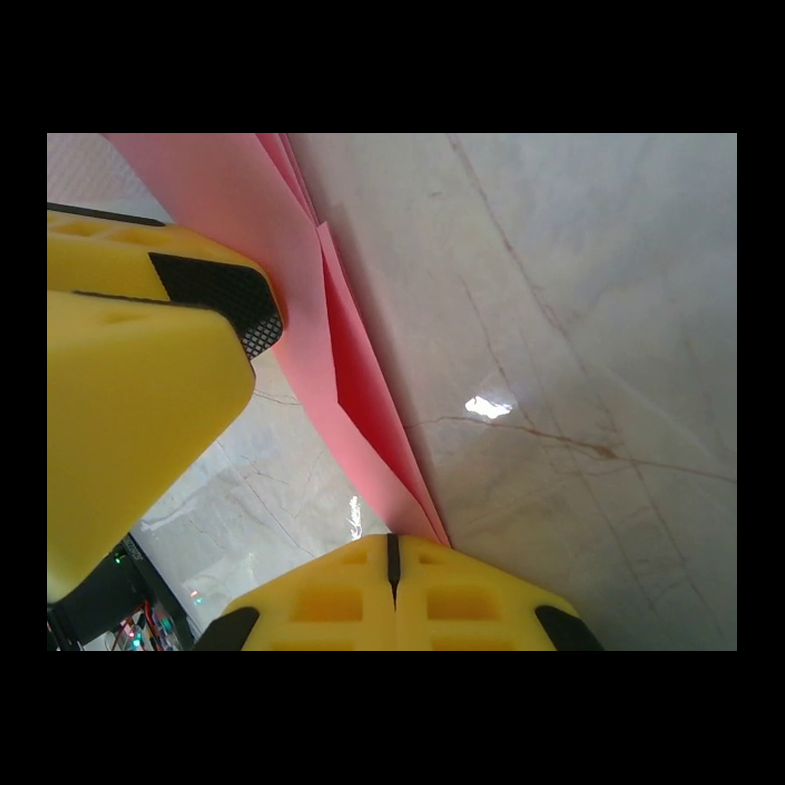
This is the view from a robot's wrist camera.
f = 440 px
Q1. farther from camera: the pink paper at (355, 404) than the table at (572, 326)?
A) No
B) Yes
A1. B

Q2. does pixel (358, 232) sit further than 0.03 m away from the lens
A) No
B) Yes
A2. B

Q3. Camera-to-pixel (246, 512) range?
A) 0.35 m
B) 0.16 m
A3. B

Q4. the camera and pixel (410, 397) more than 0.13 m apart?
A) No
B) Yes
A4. A

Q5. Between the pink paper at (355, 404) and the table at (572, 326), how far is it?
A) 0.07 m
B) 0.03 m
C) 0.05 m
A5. C

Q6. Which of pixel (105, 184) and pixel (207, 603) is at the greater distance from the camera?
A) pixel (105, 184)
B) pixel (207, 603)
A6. B

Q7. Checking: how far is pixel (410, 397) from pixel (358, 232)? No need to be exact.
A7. 0.03 m

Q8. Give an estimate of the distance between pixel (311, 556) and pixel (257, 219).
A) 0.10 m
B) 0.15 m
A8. A

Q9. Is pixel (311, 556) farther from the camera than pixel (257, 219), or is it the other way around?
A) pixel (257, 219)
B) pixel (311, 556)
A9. B

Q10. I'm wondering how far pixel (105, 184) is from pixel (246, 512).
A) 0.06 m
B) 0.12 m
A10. B

